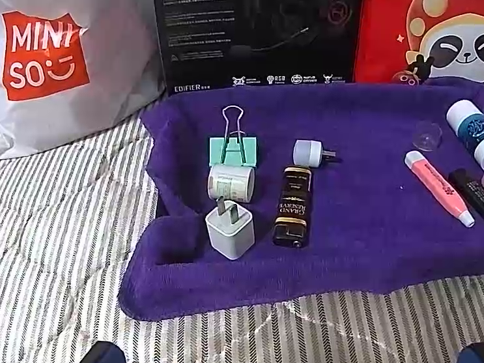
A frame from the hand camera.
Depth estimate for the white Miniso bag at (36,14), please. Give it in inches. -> Maybe 9.3 in.
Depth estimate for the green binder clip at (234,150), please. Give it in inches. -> Maybe 13.4 in.
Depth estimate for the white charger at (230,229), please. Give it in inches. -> Maybe 10.6 in.
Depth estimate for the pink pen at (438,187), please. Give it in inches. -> Maybe 12.7 in.
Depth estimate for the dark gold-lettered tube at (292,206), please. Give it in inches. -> Maybe 12.0 in.
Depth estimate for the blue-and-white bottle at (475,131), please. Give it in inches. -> Maybe 13.7 in.
